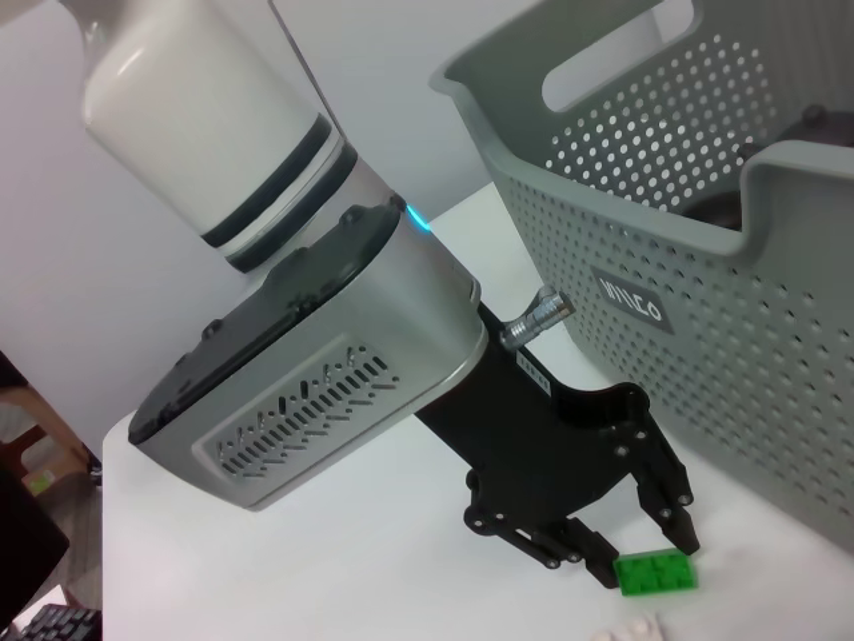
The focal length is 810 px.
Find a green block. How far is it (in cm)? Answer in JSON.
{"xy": [650, 573], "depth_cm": 35.2}
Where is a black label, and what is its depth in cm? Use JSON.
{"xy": [638, 301], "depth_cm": 34.7}
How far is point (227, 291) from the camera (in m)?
0.823
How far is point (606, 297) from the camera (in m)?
0.381
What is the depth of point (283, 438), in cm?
24.7
